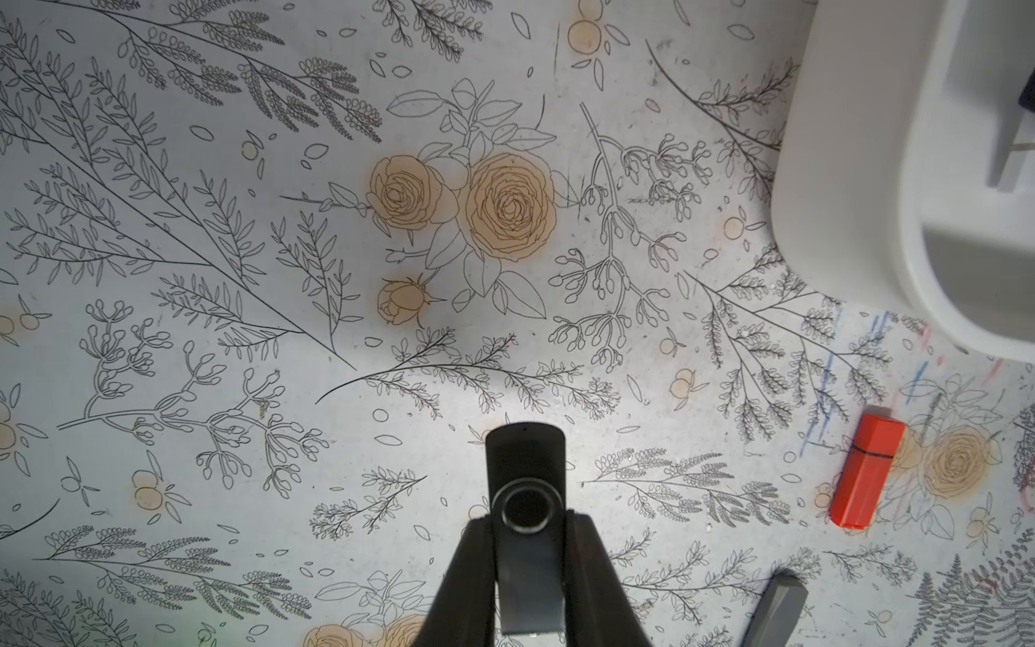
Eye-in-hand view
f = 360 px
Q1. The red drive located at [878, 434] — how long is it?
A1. I'd say 5.5 cm.

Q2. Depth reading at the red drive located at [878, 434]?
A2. Looks like 17.2 cm.

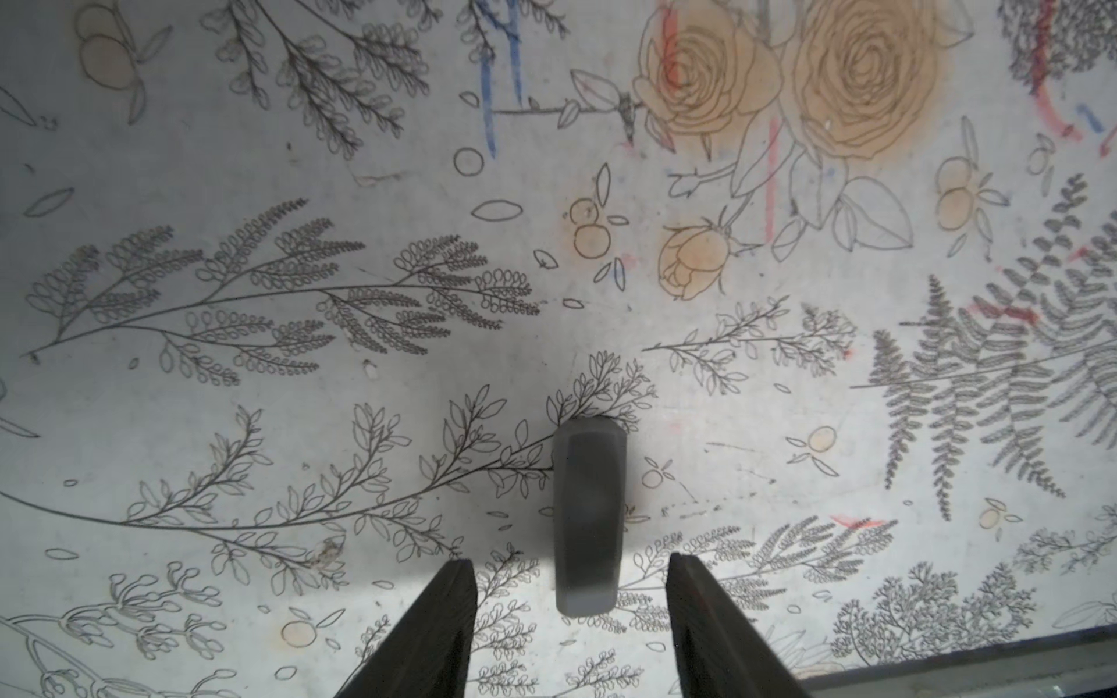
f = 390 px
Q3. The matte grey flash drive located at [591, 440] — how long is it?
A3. I'd say 5.6 cm.

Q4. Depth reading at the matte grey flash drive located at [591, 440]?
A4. Looks like 10.0 cm.

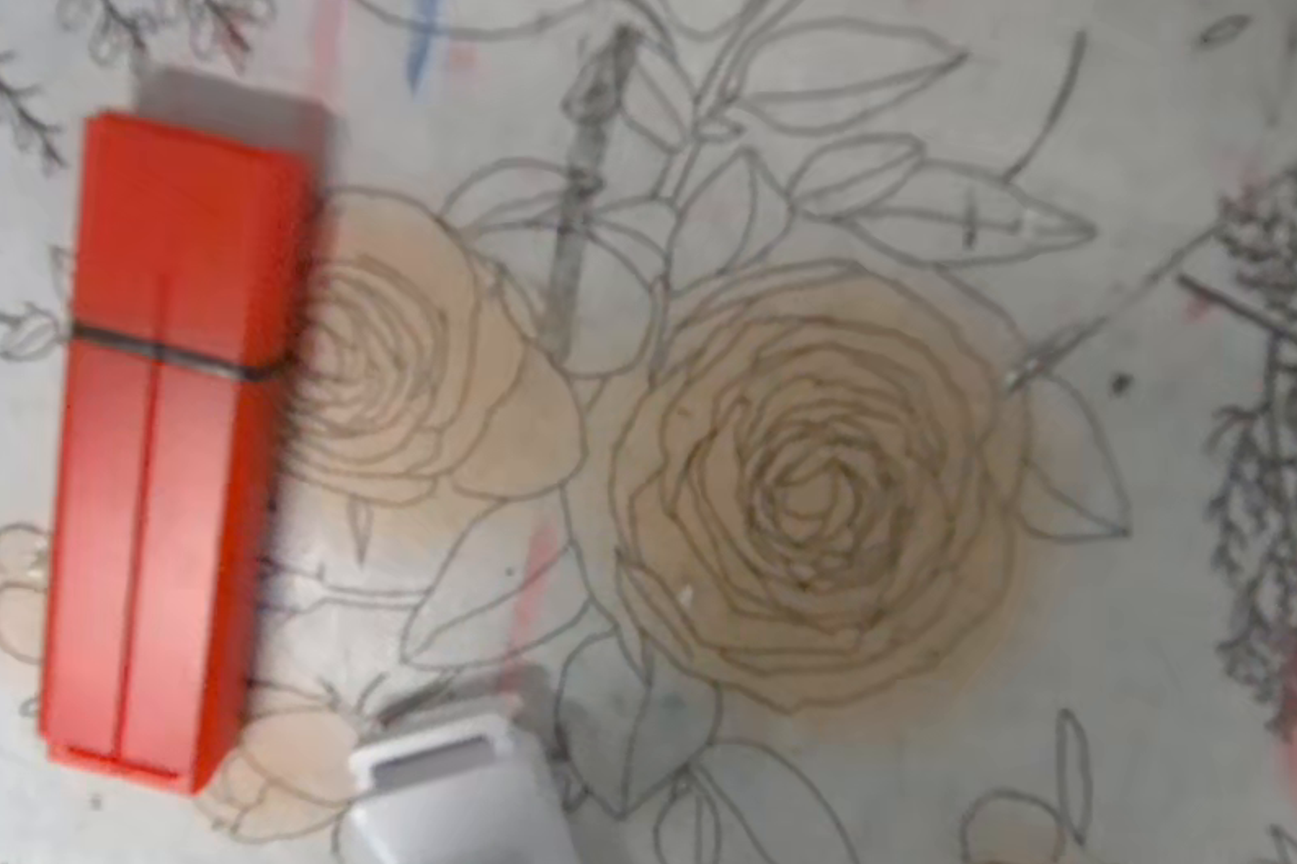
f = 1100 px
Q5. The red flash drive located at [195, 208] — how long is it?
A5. I'd say 5.4 cm.

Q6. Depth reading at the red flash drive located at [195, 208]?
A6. Looks like 8.7 cm.

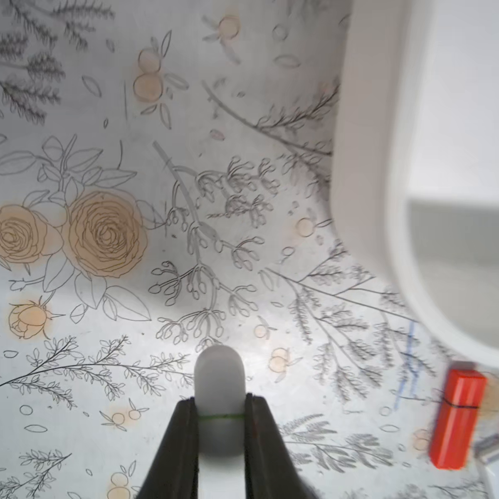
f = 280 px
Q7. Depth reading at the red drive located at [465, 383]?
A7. Looks like 14.8 cm.

